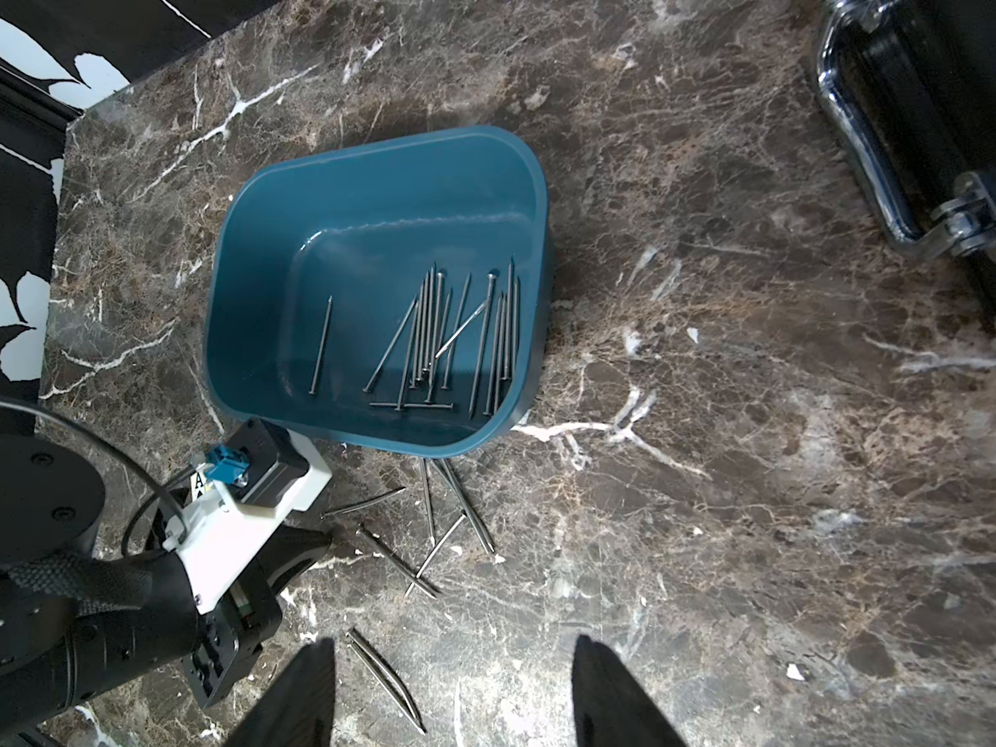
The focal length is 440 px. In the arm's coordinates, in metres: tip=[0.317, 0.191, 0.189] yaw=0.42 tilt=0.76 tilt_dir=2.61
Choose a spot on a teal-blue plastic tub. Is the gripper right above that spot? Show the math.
Teal-blue plastic tub: pixel (342, 223)
Where the gripper would land: (604, 544)
Offset right in the picture: about -0.184 m
Offset up in the picture: about 0.216 m
Picture right, in the arm's axes = (cos(yaw), sin(yaw)) = (cos(0.42), sin(0.42)) = (0.913, 0.408)
Picture up, in the arm's axes = (-sin(yaw), cos(yaw)) = (-0.408, 0.913)
Move = offset right * picture right + offset up * picture up = -0.184 * (0.913, 0.408) + 0.216 * (-0.408, 0.913) = (-0.256, 0.122) m
Target = tip + move = (0.317, 0.191) + (-0.256, 0.122) = (0.061, 0.313) m
Length of the move = sqrt((-0.256)^2 + 0.122^2) = 0.284 m
Lined up (within 0.02 m)? 0.284 >= 0.02, so no
